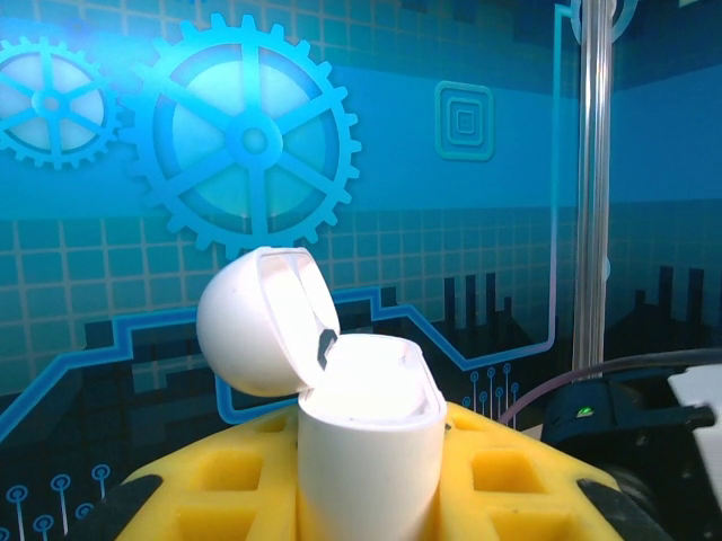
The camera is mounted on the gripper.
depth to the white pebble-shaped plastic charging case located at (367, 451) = 0.058m
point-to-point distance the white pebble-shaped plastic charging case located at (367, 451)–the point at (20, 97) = 0.531m
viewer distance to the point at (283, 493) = 0.060m
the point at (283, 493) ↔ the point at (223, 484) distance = 0.015m
